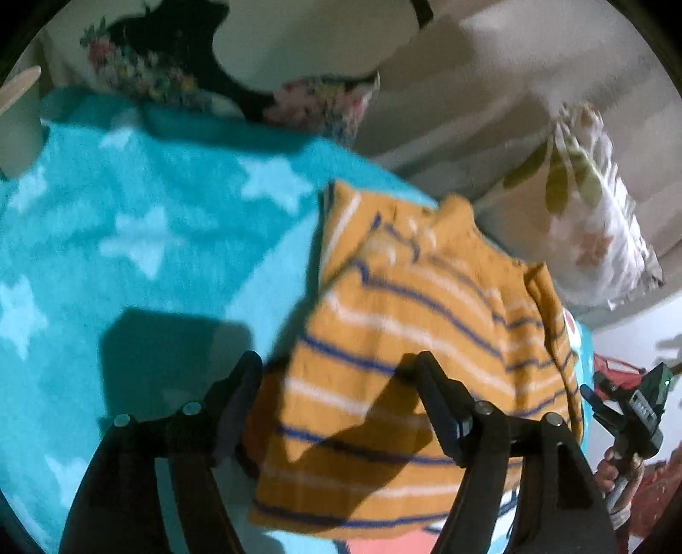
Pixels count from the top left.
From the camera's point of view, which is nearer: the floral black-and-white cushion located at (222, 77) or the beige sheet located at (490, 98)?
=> The floral black-and-white cushion
